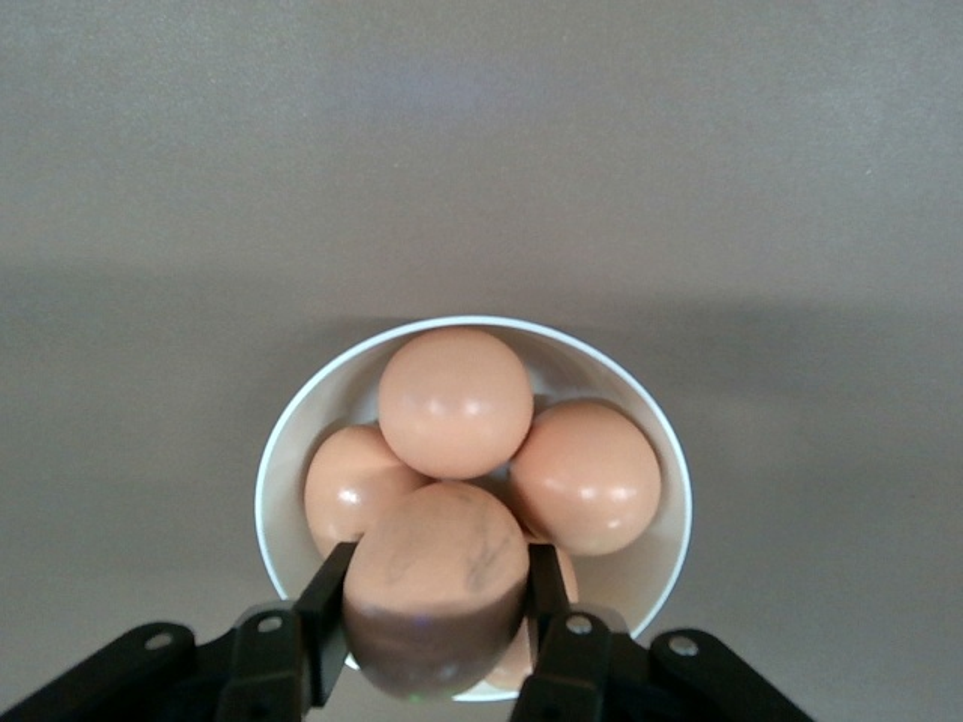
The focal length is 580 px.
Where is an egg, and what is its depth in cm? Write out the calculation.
Position in the image: (456, 399)
Endpoints: (378, 403), (533, 403)
Apparent span = 533 - 378 = 155 px
Physical span ~ 4.0 cm
Distance from the camera = focal length * physical span / apparent span = 580 * 4.0 / 155 = 15.0 cm
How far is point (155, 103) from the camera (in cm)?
16.9
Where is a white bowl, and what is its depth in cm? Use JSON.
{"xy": [629, 579], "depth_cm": 17.2}
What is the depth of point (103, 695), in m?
0.095
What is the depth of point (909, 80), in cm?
16.9
